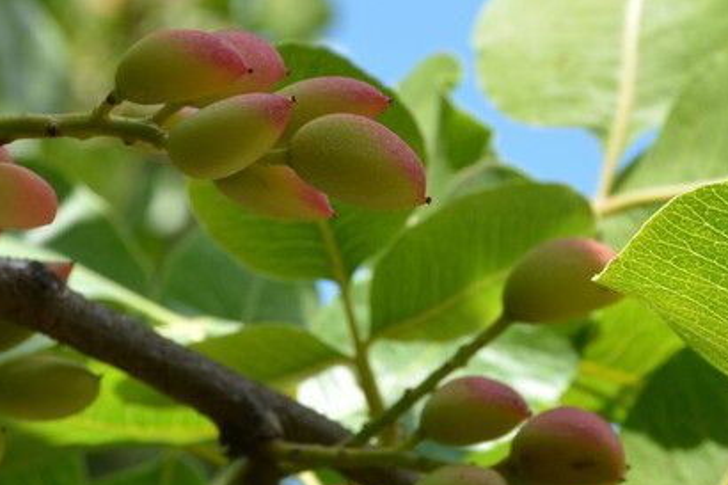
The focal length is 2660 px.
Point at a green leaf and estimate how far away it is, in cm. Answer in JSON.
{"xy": [82, 427], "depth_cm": 44.5}
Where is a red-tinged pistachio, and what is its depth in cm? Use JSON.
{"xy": [359, 162], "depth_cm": 35.3}
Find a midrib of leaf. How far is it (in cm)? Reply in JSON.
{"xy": [636, 27], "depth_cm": 50.0}
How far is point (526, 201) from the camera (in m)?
0.432
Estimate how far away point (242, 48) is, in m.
0.360
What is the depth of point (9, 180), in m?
0.366
